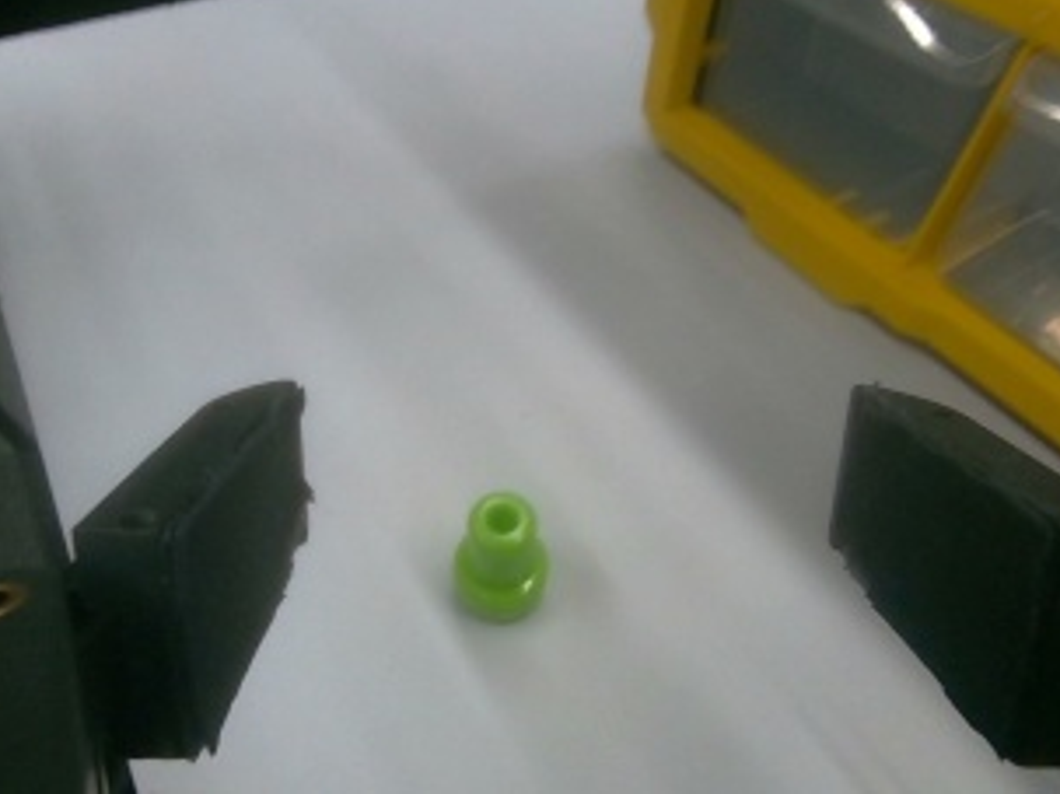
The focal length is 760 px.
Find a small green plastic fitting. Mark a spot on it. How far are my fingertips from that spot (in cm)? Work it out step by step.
Where the fingertips would meet: at (559, 418), depth: about 11.2 cm
Small green plastic fitting: at (502, 564), depth: about 19.2 cm
Forward = object depth - fingertip depth = 19.2 - 11.2 = 8.0 cm
Right of the fingertips: about -0.8 cm
Down from the fingertips: about 4.2 cm
Straight-line distance = sqrt(forward^2 + right^2 + down^2) = sqrt(8.0^2 + (-0.8)^2 + 4.2^2) = 9.1 cm
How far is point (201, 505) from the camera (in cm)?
7.0
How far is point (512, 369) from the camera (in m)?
0.27
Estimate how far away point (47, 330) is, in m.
0.28
